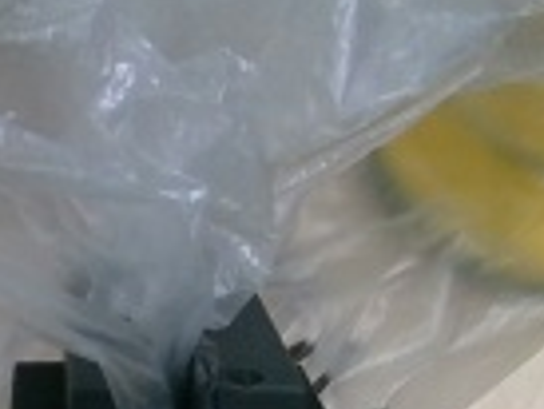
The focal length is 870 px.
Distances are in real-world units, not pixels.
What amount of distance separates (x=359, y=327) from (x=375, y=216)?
2.5 cm

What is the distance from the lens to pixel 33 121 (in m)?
0.123

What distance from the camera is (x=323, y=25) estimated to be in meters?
0.142

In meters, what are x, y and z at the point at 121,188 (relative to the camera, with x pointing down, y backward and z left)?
(-0.002, -0.109, 0.019)

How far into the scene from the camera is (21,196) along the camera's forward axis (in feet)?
0.387

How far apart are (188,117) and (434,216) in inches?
3.66

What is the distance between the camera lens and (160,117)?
0.387 feet

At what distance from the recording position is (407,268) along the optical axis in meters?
0.198

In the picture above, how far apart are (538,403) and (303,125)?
4.03 inches

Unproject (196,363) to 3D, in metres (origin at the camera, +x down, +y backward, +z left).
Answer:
(0.016, -0.088, 0.008)

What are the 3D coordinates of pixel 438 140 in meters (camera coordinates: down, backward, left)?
(-0.013, -0.194, -0.033)

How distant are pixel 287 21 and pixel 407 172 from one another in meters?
0.068

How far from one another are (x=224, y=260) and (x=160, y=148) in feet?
0.070

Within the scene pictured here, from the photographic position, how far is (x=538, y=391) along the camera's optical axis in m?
0.203

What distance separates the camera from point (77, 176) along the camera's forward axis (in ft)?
0.372

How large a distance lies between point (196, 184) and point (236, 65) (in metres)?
0.030

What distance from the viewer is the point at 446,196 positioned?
0.650 ft

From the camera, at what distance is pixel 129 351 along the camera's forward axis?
0.093 meters
